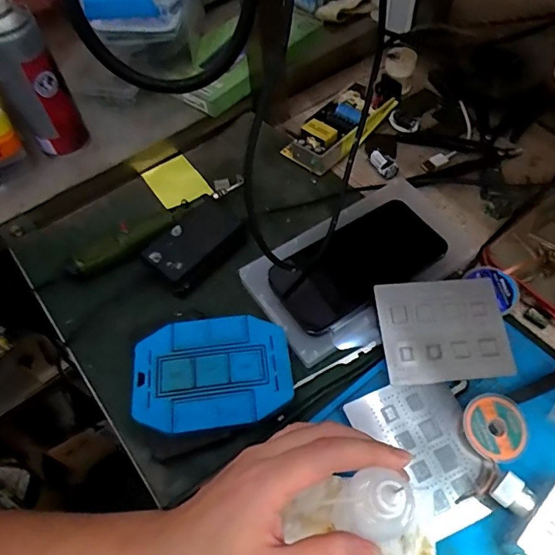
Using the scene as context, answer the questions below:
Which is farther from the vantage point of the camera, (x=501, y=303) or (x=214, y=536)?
(x=501, y=303)

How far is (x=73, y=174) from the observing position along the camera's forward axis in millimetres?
459

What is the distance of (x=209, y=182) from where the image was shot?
1.566ft

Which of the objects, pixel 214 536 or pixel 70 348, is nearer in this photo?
pixel 214 536

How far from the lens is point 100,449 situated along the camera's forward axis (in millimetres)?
936

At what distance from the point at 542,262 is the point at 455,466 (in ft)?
0.645

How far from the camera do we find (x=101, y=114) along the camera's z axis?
1.631 ft

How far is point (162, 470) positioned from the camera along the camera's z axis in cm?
32.5

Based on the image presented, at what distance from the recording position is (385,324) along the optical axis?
361mm

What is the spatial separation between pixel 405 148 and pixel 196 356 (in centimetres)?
31.4

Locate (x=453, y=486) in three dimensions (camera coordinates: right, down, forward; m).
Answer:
(0.118, 0.140, 0.310)

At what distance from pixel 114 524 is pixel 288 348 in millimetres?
164

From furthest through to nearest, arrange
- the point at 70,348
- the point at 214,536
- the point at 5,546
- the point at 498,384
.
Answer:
the point at 70,348
the point at 498,384
the point at 5,546
the point at 214,536

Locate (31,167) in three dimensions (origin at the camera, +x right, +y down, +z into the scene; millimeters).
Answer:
(-238, -107, 448)

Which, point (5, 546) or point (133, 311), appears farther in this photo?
point (133, 311)

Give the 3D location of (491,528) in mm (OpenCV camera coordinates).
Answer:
(136, 160, 295)

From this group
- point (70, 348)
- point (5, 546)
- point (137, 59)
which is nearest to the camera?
point (5, 546)

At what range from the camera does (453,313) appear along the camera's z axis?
368mm

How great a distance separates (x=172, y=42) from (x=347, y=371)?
1.197 feet

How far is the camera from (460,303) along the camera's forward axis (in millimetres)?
371

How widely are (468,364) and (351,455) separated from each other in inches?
5.95

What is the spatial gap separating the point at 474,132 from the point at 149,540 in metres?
0.476

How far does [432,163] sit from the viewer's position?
481mm
